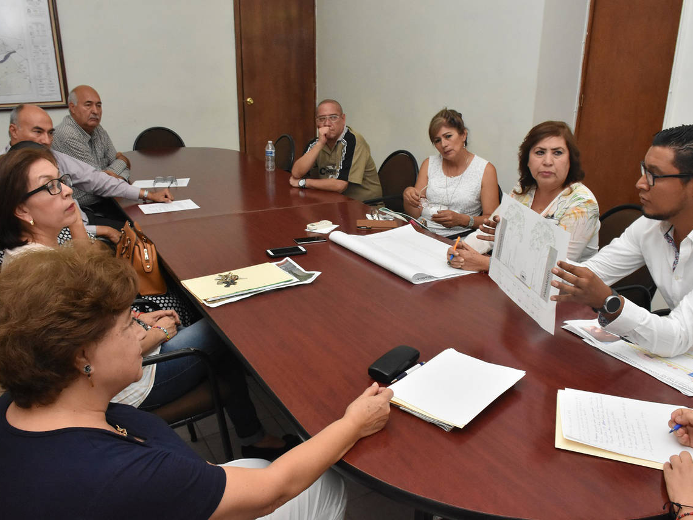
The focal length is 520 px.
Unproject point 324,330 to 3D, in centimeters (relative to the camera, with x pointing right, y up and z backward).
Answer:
(-6, -20, -150)

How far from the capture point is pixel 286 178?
145 inches

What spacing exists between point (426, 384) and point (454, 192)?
6.66 feet

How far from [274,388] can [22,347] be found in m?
0.54

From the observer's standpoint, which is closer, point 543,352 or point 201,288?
point 543,352

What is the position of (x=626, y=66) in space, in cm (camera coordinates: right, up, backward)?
(179, 124, -331)

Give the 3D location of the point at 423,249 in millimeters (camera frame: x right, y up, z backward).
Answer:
(315, 44, -2138)

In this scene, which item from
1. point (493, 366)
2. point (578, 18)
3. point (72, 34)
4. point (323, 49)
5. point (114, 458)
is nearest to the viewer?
point (114, 458)

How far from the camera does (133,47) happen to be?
5.33 m

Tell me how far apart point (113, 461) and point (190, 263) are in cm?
127

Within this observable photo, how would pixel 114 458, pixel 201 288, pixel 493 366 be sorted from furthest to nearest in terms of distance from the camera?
pixel 201 288 > pixel 493 366 > pixel 114 458

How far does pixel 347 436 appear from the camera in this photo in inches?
40.5

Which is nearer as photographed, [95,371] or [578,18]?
[95,371]

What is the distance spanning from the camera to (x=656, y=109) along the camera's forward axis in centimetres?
319

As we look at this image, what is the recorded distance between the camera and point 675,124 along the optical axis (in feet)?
9.40

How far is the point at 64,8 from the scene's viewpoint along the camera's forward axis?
4.94m

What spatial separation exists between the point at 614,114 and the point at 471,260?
2207 millimetres

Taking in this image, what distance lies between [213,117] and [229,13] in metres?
1.12

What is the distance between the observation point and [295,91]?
20.6 ft

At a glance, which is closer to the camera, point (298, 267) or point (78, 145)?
point (298, 267)

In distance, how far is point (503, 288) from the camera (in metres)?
1.65

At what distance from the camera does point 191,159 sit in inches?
171

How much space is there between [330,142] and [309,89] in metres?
2.93
